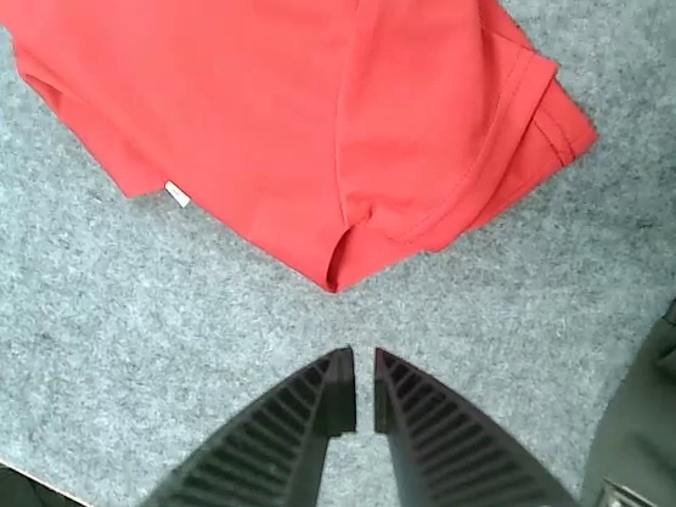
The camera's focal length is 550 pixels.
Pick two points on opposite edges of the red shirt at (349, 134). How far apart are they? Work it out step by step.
Physical size ~ 24.0 cm
Edges: (77, 134), (596, 134)
Apparent size = 596 - 77 = 519 px
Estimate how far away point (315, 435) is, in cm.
10.7
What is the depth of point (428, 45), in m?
0.213
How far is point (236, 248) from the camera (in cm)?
27.0
